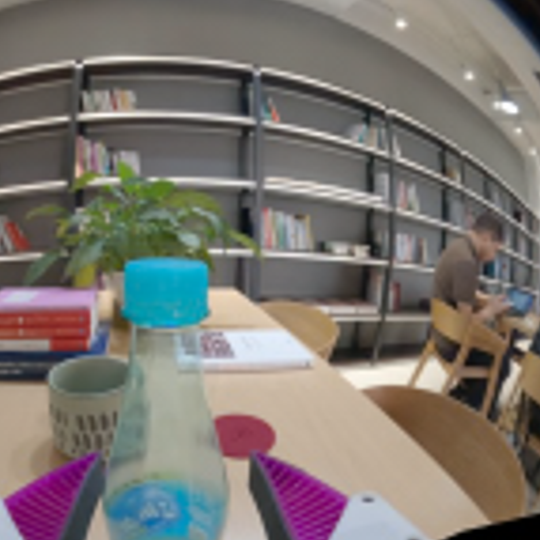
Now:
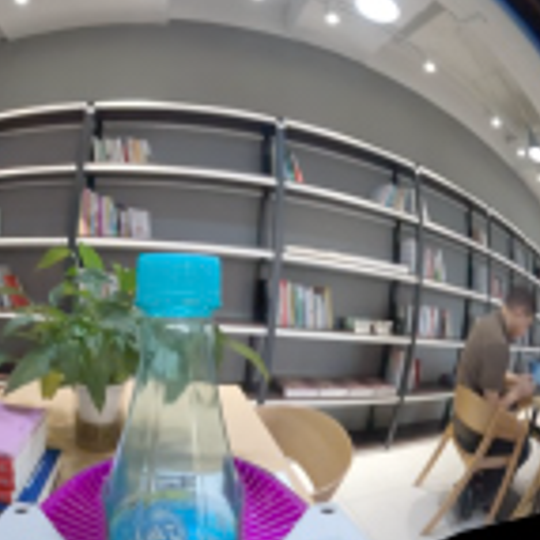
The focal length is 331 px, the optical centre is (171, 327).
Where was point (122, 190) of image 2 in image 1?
[112, 135]
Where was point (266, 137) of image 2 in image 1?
[243, 83]
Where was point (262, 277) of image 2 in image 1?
[246, 206]
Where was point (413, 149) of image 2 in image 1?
[384, 93]
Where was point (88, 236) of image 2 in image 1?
[84, 177]
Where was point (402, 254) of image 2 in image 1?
[376, 186]
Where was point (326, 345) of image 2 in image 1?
[308, 265]
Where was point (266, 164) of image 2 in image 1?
[244, 106]
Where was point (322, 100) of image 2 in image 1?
[295, 48]
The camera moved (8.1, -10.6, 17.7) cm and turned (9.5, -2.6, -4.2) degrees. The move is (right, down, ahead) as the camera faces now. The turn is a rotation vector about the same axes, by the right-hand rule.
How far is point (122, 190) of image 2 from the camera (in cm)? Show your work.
In image 1: (112, 135)
Lens distortion: too large to triangulate
Depth by eye ≈ 191.4 cm
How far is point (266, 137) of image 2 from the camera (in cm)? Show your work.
In image 1: (243, 83)
Lens distortion: too large to triangulate
Depth by eye ≈ 183.4 cm
